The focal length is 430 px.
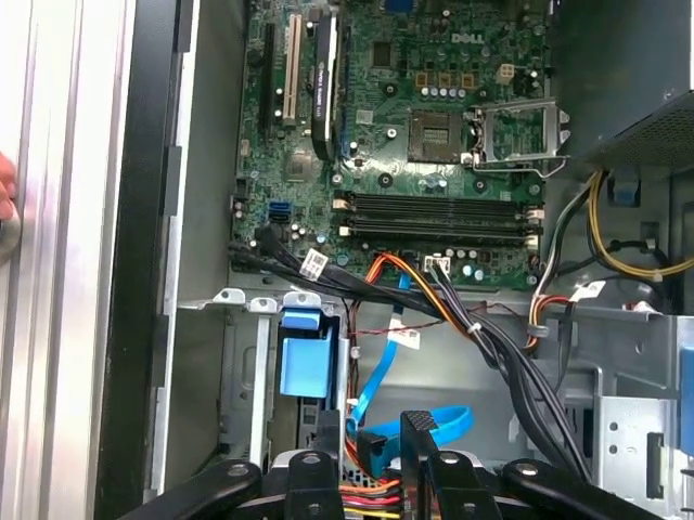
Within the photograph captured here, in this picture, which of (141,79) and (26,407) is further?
(26,407)

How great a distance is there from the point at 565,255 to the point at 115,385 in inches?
12.81

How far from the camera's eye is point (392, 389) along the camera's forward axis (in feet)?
1.156

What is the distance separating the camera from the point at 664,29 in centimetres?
21.9

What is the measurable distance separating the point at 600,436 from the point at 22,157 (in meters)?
0.469

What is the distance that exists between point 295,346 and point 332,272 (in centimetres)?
8.2

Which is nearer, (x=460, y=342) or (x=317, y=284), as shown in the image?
(x=317, y=284)

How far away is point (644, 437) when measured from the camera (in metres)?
0.188

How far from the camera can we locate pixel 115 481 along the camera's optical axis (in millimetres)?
181

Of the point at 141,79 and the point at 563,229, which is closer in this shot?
the point at 141,79

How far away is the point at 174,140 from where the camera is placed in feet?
0.634

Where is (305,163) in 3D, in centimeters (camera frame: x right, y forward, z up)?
(-3.1, 34.5, 8.2)

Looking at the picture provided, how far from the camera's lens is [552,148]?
0.316m

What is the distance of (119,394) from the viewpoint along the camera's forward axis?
0.598 ft

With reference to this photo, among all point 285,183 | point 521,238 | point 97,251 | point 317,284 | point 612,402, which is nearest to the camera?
point 612,402

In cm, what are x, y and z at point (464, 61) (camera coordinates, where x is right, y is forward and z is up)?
(9.7, 34.6, 16.5)

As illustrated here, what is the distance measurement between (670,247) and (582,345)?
14.9 cm

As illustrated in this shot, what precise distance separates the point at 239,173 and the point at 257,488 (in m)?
0.281

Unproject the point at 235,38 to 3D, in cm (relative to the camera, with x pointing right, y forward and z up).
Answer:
(-8.3, 32.5, 17.2)

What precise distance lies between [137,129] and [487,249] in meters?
0.256

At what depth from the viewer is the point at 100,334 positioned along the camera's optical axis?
363mm

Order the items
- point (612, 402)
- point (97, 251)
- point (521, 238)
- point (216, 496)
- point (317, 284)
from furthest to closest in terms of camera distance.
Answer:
1. point (97, 251)
2. point (521, 238)
3. point (317, 284)
4. point (612, 402)
5. point (216, 496)

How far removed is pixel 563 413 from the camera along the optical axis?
0.243 m
